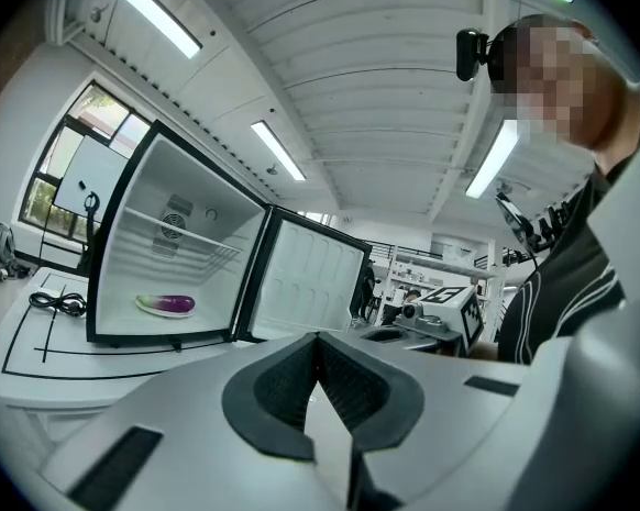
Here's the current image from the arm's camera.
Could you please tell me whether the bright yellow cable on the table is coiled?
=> It's coiled, but it's black, not yellow.
How far off is the surface at (235, 218) from whoever took this picture? Round it. Reply in plain English.
=> Depth: 59 cm.
How far is the eggplant @ (174, 303) from where the picture was taken? Round it. Reply in plain English.
=> Around 40 cm.
How much distance separates the camera from the surface at (348, 180)? Round it. Reply in plain English.
=> It's about 306 cm away.
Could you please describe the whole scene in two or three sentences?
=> A small fridge stands open on a white table, with a purple and pale green eggplant inside and a coiled black cable nearby. A person in a dark top is on the right, next to a device carrying black-and-white markers. The room is bright, with a white ceiling, strip lights and a window on the left.
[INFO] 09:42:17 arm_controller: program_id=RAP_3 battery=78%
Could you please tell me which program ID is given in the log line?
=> RAP_3
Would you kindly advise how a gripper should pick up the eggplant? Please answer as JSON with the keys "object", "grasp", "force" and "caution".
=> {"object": "eggplant", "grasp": "close the jaws across its narrower width, near the middle", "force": "gentle", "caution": "avoid hitting the fridge walls and the wire shelf above"}
